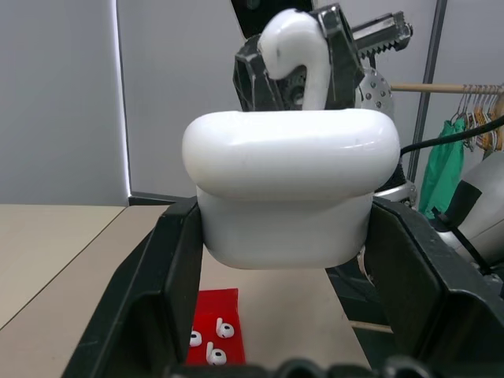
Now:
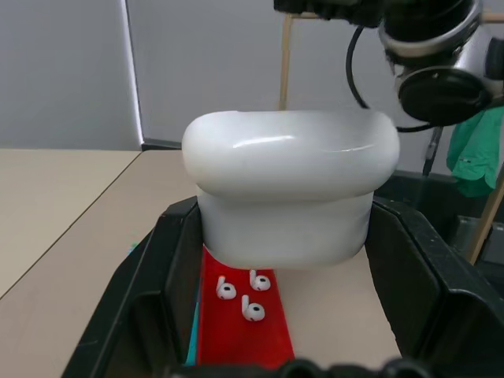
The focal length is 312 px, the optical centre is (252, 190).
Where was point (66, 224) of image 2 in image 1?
[48, 277]
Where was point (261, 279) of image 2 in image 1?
[226, 327]
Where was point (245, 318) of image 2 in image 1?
[208, 363]
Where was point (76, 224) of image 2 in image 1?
[58, 277]
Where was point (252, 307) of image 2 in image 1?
[214, 352]
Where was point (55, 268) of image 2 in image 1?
[33, 320]
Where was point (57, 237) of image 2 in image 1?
[38, 290]
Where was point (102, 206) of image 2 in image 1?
[84, 260]
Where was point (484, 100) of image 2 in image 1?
moved
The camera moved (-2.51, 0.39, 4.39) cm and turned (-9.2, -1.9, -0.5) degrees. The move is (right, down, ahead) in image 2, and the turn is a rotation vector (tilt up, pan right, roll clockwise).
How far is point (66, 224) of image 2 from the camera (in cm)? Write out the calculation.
Same point in image 1: (48, 277)
Lens distortion: small
Without the rotation = (48, 277) rotated by (9.2, 1.9, 0.5) degrees = (68, 222)
Disparity in x = 68 − 66 = 2 px, too small to triangulate
Estimated depth ≈ 40.1 cm
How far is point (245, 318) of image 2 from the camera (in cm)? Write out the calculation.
Same point in image 1: (208, 363)
Lens distortion: small
Without the rotation = (208, 363) rotated by (9.2, 1.9, 0.5) degrees = (220, 302)
Disparity in x = 220 − 245 = -25 px
Pixels from centre = 220 − 252 = -32 px
Depth = (focal length × move right − pixels from centre × move ahead) ÷ disparity = (312 × (-2.51) − (-32) × 4.39) ÷ (-25) = (-783.12 − (-140.48)) ÷ (-25) = -642.64 ÷ (-25) = 25.7 cm
